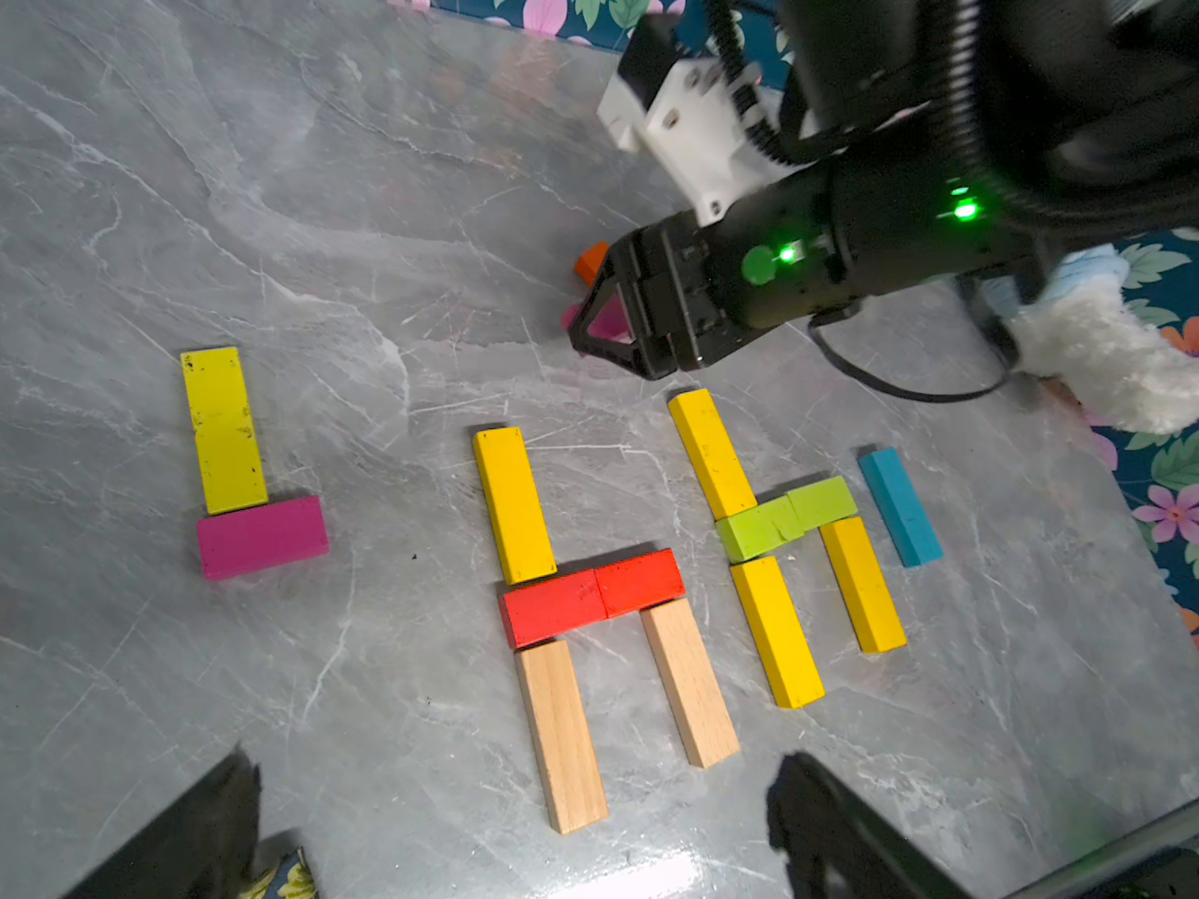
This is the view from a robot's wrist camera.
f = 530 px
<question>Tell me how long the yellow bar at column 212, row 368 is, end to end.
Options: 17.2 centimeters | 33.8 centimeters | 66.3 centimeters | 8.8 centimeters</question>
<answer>8.8 centimeters</answer>
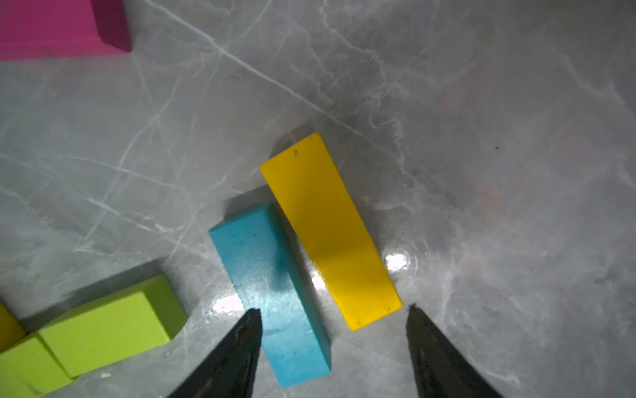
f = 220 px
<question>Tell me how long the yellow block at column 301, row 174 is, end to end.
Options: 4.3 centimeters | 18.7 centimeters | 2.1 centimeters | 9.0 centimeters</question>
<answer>9.0 centimeters</answer>
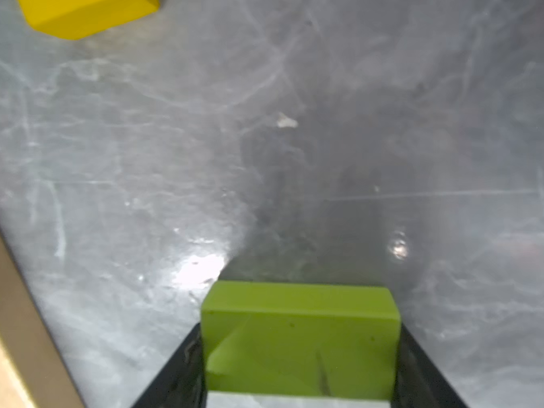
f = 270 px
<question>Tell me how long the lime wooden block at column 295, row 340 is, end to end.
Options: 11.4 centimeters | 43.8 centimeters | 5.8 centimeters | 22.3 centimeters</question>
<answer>5.8 centimeters</answer>
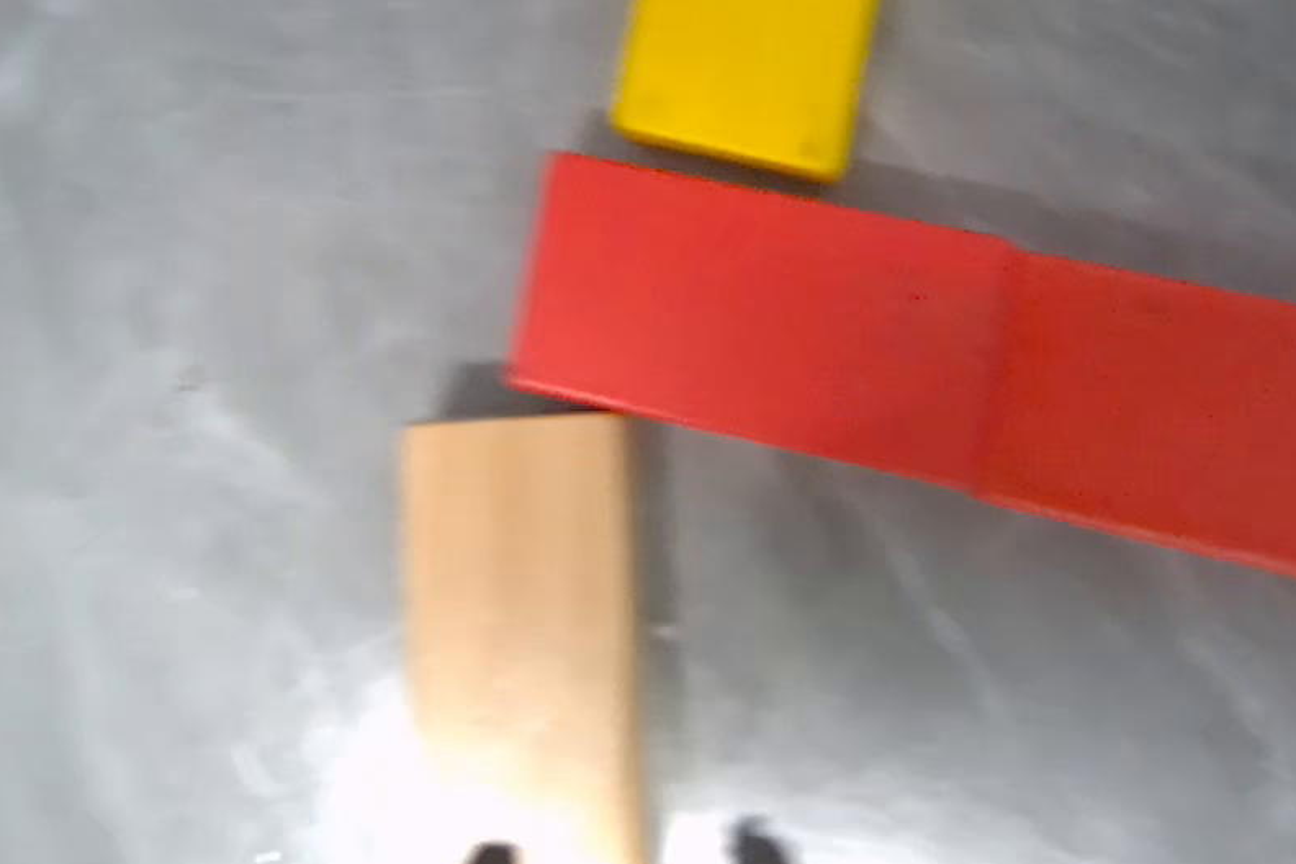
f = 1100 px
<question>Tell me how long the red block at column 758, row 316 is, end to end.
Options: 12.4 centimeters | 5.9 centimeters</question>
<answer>5.9 centimeters</answer>
